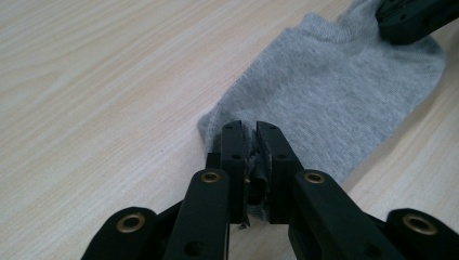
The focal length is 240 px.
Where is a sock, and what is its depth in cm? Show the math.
Pixel: (336, 98)
Edge pixels: (267, 47), (375, 149)
Size in pixels = √((375 - 267)² + (149 - 47)²) = 149 px
True size ≈ 8.2 cm
Depth = focal length × true size / size in pixels = 240 × 8.2 / 149 = 13.2 cm
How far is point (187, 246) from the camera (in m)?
0.048
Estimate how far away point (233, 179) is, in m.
0.076
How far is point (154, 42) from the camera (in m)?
0.171
